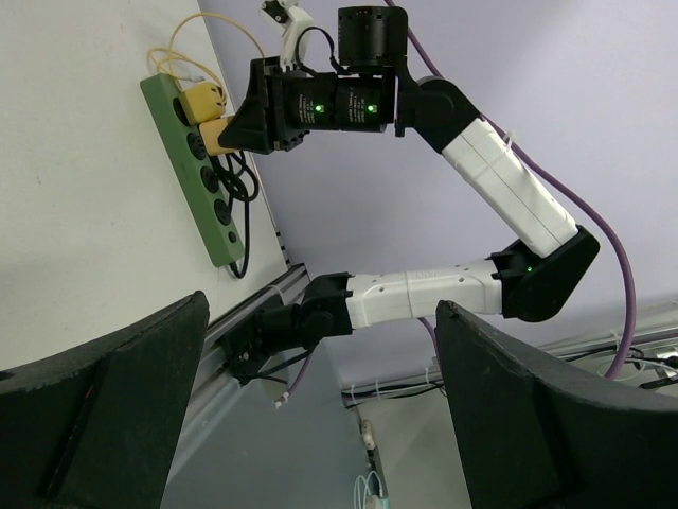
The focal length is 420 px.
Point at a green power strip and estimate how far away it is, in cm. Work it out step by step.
Pixel: (196, 175)
Opposite edges: (155, 75), (231, 262)
Apparent size = √((231 - 155)² + (262 - 75)²) = 202 px
True size ≈ 24.5 cm
Depth = focal length × true size / apparent size = 420 × 24.5 / 202 = 50.9 cm
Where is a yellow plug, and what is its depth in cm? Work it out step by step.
Pixel: (203, 105)
Opposite edges: (184, 110), (221, 95)
Apparent size = √((221 - 184)² + (110 - 95)²) = 40 px
True size ≈ 4.9 cm
Depth = focal length × true size / apparent size = 420 × 4.9 / 40 = 51.5 cm
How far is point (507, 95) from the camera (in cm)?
74.7
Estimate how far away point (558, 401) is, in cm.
6.7
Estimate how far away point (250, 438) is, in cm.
51.3
